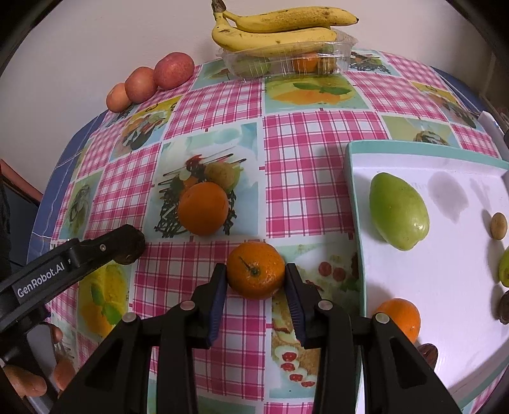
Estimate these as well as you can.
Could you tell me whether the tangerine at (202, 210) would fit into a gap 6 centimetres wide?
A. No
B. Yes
B. Yes
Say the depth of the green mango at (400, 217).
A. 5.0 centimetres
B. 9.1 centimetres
B. 9.1 centimetres
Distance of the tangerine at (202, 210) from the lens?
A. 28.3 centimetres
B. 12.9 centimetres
B. 12.9 centimetres
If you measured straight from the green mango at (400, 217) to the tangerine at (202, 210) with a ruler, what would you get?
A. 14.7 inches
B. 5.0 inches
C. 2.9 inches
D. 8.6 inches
B. 5.0 inches
